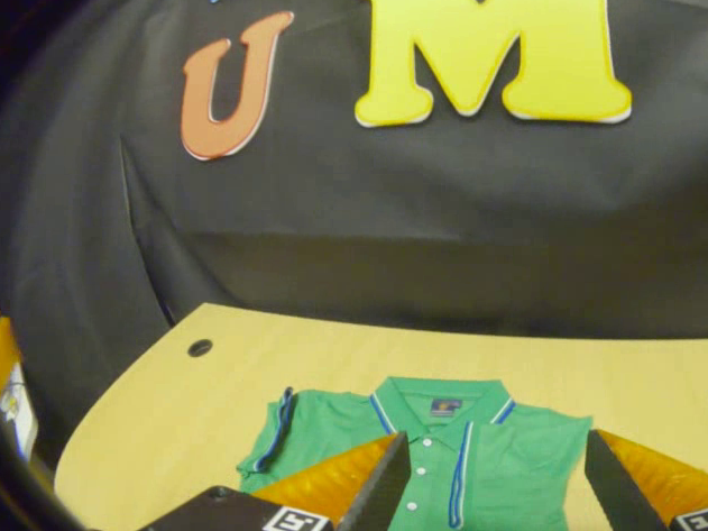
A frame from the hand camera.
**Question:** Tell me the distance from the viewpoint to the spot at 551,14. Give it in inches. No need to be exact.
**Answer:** 11 in

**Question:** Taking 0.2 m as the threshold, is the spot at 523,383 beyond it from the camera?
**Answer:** Yep

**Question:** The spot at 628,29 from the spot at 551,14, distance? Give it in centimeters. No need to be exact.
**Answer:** 9 cm

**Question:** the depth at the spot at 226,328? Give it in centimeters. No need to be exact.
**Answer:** 69 cm

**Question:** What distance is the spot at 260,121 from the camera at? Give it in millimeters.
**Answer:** 526 mm

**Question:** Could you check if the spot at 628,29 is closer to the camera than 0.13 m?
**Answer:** Nope

